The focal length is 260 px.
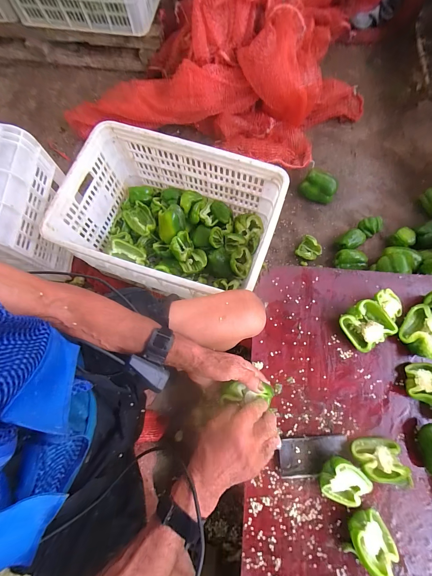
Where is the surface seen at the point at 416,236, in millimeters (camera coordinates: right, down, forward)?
(671, -172, 858)

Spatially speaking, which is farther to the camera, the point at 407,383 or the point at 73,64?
the point at 73,64

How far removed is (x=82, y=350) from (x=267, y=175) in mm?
587

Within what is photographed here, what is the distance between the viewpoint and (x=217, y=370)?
0.396m

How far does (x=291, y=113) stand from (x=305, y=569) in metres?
1.455

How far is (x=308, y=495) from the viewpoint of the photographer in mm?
473

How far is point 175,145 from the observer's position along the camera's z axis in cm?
69.9

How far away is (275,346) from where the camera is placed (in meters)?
0.526

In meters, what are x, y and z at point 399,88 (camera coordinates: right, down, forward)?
(0.939, -1.021, 1.313)

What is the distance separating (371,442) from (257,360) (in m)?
0.251

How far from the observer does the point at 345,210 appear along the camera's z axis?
97.5 cm

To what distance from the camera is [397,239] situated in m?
0.871

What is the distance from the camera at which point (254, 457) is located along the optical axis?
1.158 feet

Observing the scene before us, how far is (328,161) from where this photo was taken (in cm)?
113.7

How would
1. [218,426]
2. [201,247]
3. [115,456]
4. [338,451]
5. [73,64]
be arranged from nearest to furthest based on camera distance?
[218,426], [115,456], [338,451], [201,247], [73,64]

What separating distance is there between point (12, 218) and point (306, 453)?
811 millimetres

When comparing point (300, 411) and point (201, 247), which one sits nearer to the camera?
point (300, 411)

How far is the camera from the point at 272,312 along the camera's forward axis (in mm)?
541

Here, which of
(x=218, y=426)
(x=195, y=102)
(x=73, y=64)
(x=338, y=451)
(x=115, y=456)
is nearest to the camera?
(x=218, y=426)

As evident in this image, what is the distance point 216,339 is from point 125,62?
6.393ft

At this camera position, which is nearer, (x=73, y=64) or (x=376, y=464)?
(x=376, y=464)

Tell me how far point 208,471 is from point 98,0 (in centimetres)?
189.4

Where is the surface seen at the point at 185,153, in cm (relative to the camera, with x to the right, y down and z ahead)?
(-8.6, -37.6, 71.7)
